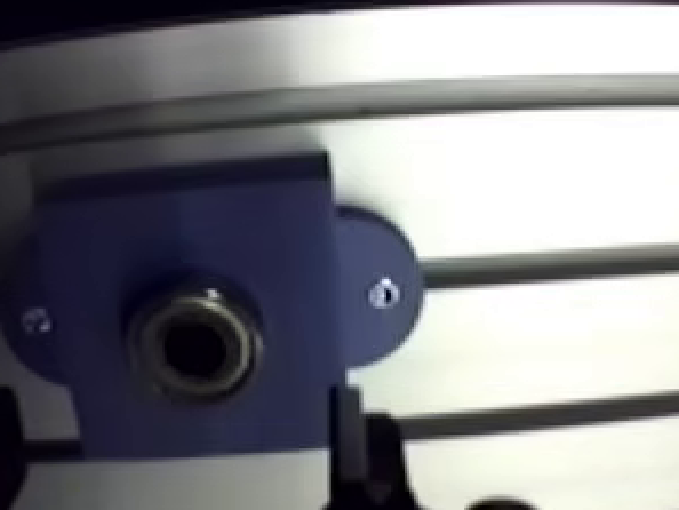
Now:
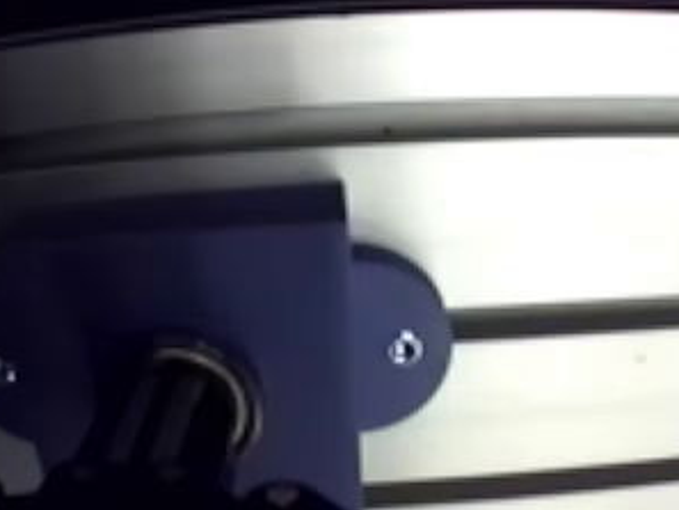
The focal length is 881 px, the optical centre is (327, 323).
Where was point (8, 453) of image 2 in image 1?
[45, 399]
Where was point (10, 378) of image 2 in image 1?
[45, 327]
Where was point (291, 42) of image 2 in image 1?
[282, 35]
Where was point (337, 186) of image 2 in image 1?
[323, 156]
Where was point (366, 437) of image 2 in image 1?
[354, 374]
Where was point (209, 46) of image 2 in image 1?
[215, 40]
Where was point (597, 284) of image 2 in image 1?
[547, 238]
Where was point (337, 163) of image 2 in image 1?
[323, 136]
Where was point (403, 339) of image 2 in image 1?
[383, 285]
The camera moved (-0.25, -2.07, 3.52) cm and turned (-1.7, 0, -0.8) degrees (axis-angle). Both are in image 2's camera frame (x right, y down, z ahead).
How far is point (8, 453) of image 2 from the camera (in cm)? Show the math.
Match in image 1: (45, 399)
Lens distortion: too large to triangulate
Depth by eye ≈ 22.3 cm
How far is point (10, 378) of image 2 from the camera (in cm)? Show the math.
Match in image 1: (45, 327)
Lens distortion: too large to triangulate
Depth by eye ≈ 20.1 cm
